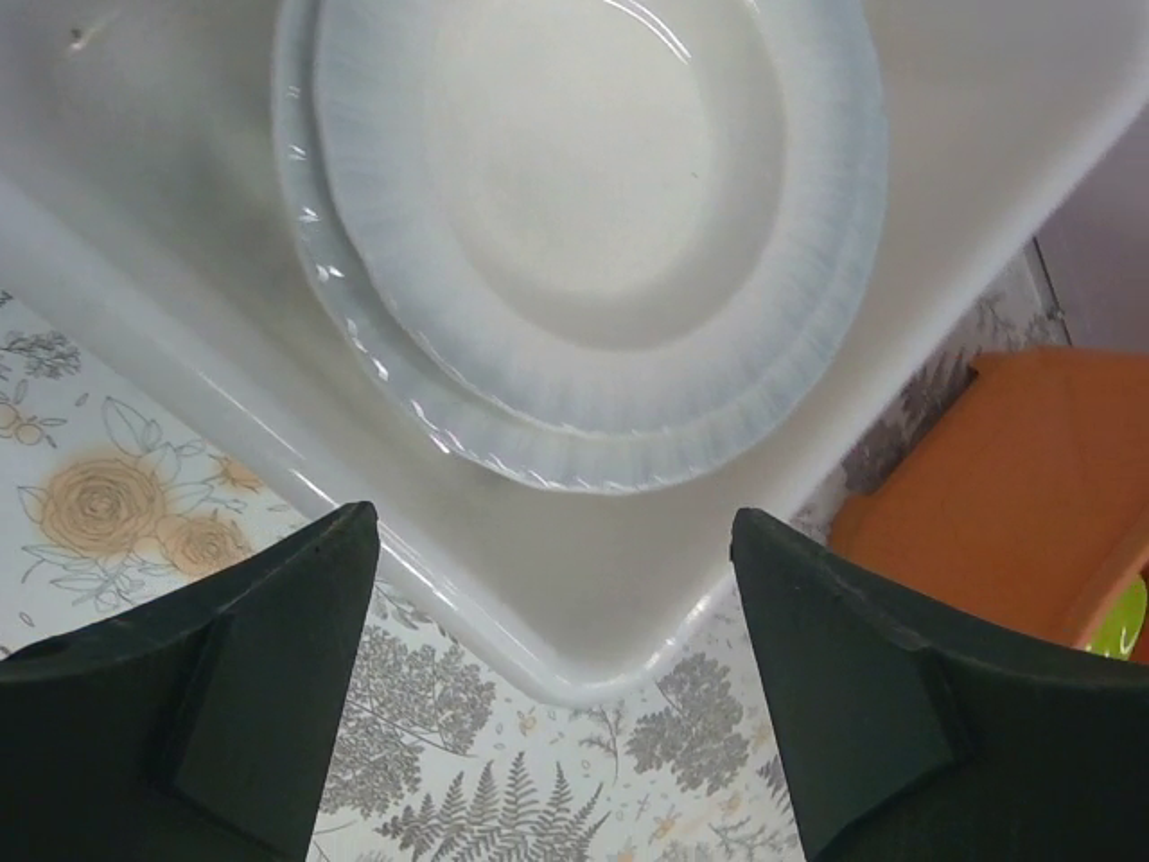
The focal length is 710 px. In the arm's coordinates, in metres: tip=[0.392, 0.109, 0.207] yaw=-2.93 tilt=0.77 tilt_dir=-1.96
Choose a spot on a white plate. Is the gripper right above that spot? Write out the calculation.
White plate: pixel (613, 205)
Going straight down, the gripper lands at: (446, 446)
Offset right in the picture ≈ 0.060 m
Offset up in the picture ≈ 0.070 m
Picture right, in the arm's axes = (cos(yaw), sin(yaw)) = (cos(-2.93), sin(-2.93)) = (-0.978, -0.210)
Picture up, in the arm's axes = (-sin(yaw), cos(yaw)) = (0.210, -0.978)
Move = offset right × picture right + offset up × picture up = 0.060 × (-0.978, -0.210) + 0.070 × (0.210, -0.978) = (-0.044, -0.081) m
Goal = tip + move = (0.392, 0.109) + (-0.044, -0.081) = (0.348, 0.028) m
Distance to move = √((-0.044)² + (-0.081)²) = 0.092 m
Lined up (within 0.02 m)? 0.092 ≥ 0.02, so no
